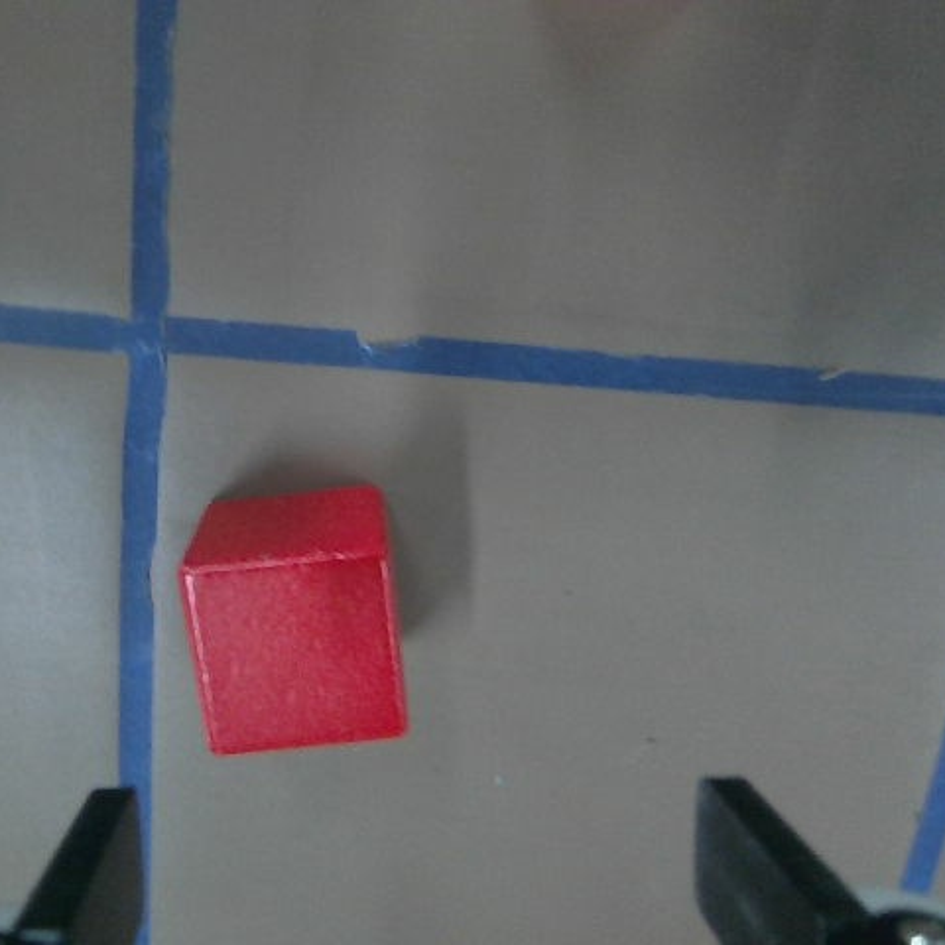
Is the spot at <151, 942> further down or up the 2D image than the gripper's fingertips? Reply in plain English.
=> In the 2D image, the spot at <151, 942> appears further down.
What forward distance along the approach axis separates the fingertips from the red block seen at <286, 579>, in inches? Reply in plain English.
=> Along where the gripper points, the separation between its tips and the red block seen at <286, 579> is 2.0 in.
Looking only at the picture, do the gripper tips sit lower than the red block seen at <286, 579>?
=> Yes.
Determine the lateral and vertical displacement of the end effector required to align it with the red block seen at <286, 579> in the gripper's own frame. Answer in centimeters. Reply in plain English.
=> In the tool frame, pointing the fingers straight at the red block seen at <286, 579> calls for a shift of 2.5 cm to the left and 2.8 cm up.
